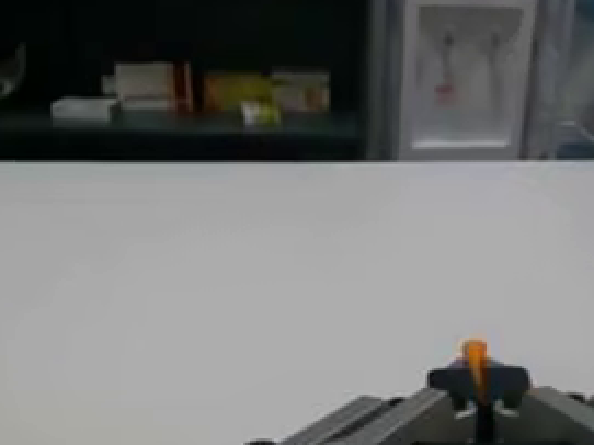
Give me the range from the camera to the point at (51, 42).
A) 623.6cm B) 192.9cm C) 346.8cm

B)

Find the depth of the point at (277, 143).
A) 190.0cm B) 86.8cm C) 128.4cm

A)

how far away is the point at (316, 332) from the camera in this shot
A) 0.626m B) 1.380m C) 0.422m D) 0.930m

C)

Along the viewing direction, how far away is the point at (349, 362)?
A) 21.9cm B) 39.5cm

B)

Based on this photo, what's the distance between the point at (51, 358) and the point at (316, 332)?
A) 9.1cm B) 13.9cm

B)

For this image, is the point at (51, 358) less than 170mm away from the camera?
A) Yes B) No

B)

